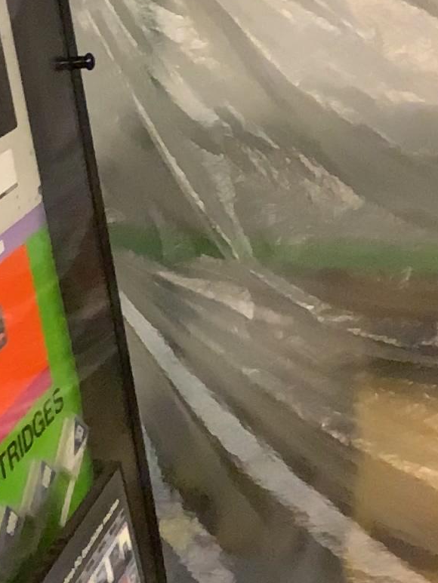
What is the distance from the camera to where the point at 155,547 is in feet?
6.16

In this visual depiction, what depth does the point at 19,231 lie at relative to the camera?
1.61 meters

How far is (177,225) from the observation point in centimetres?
191

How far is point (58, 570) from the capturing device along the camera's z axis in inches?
58.3

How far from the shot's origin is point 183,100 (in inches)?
71.1

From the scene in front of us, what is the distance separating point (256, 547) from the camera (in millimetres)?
2126

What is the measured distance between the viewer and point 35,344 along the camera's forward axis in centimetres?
169

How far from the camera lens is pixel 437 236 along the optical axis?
1.79 meters

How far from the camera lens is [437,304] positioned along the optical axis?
5.83ft
